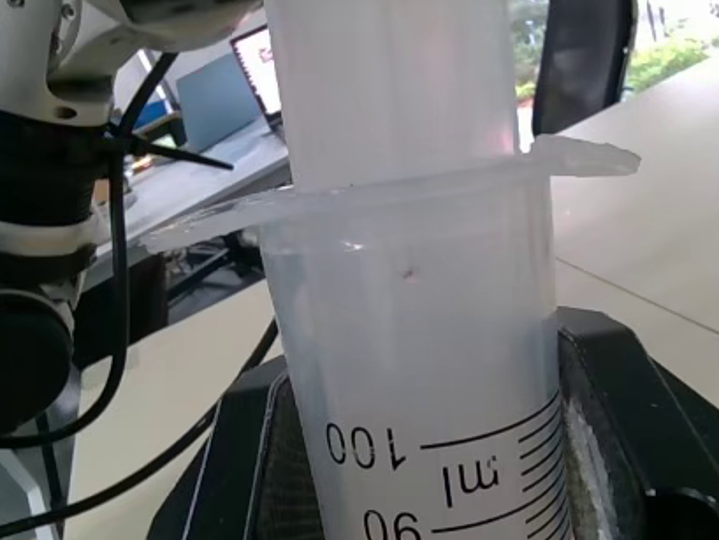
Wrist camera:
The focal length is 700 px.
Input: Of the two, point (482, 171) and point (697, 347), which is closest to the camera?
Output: point (482, 171)
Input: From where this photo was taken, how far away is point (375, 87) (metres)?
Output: 0.074 m
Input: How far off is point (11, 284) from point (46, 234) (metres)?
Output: 0.028 m
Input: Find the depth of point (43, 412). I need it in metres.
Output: 0.287 m
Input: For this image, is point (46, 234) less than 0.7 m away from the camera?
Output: yes
